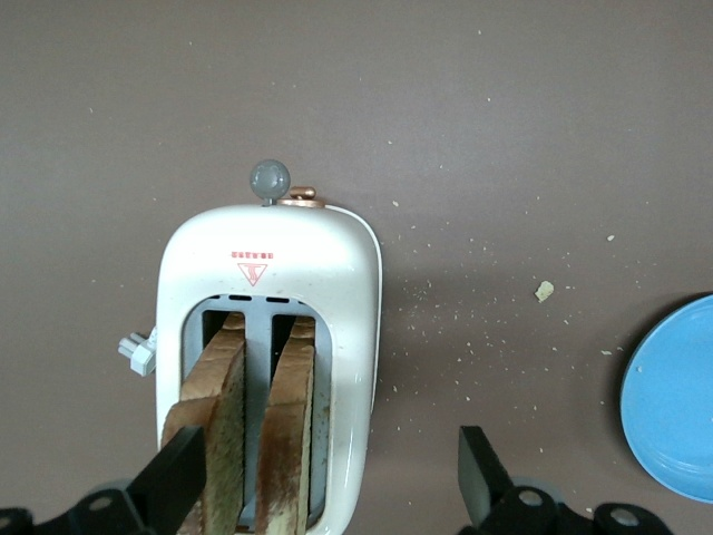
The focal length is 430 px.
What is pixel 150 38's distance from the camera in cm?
38.3

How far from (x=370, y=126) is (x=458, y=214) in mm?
112

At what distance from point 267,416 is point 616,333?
34.6 cm

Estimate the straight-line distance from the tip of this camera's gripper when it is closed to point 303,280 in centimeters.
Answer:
9.9

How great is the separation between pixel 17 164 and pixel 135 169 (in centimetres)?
11.5

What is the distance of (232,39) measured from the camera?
0.380m

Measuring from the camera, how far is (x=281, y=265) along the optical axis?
9.46 inches

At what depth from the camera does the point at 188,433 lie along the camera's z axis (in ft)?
0.464

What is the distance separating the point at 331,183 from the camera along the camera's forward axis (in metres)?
0.393

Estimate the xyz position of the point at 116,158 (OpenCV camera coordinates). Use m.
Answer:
(-0.228, -0.106, 0.400)

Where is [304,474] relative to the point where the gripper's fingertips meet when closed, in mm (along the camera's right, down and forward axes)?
(-17, 36, 44)

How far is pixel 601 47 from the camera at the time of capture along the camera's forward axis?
14.36 inches

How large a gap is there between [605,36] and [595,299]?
22.8cm

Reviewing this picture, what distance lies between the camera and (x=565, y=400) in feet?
1.339

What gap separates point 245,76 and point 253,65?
12 mm

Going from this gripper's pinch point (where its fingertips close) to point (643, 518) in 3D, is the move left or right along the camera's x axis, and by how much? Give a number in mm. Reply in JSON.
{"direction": "right", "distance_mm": 72}

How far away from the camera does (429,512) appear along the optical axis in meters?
0.432

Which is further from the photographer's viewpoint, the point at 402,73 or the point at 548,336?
the point at 548,336

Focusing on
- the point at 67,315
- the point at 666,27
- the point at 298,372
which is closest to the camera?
the point at 298,372

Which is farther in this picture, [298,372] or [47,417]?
[47,417]

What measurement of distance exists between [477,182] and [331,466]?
0.265 m

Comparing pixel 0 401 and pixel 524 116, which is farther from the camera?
pixel 0 401

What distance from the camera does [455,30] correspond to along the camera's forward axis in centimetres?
36.9

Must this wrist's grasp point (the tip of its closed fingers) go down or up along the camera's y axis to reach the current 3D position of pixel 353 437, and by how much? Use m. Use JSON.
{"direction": "down", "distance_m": 0.036}

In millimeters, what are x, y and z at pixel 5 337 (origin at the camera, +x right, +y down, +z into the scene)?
(-357, 65, 430)

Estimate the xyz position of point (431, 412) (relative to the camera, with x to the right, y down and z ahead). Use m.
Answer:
(0.069, 0.136, 0.417)

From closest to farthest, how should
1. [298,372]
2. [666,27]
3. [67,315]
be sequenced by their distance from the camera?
[298,372], [666,27], [67,315]
